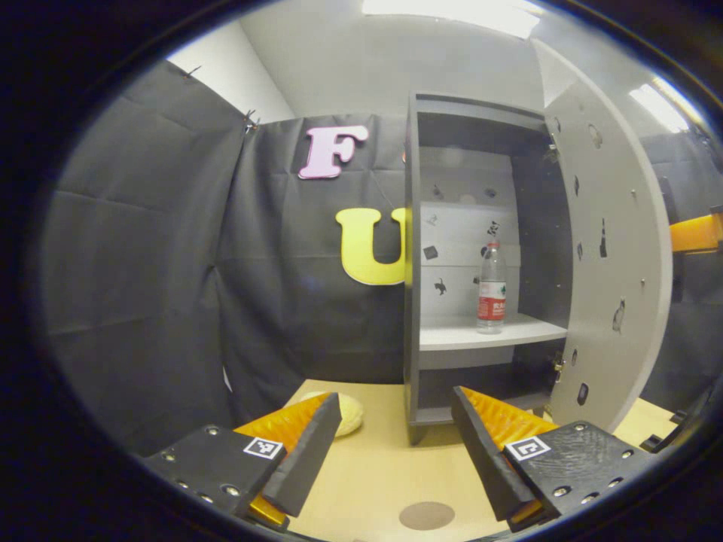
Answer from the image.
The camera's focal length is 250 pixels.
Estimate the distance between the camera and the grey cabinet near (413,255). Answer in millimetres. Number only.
409
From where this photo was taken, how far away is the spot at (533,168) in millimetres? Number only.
518
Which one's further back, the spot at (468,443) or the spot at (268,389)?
spot at (268,389)
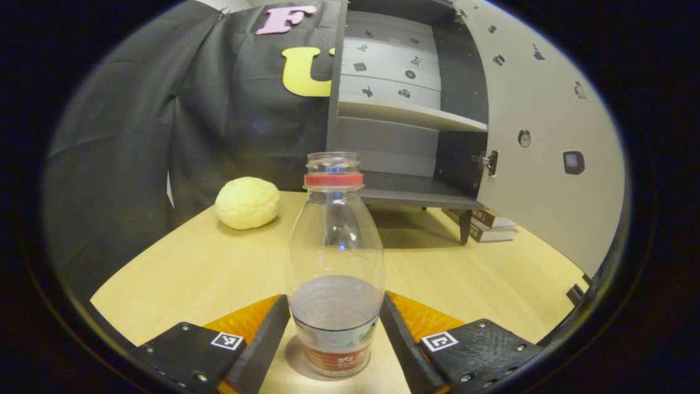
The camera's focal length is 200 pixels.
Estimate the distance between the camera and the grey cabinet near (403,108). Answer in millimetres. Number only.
328
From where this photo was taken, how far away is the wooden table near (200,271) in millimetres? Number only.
254
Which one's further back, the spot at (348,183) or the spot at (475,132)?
spot at (475,132)
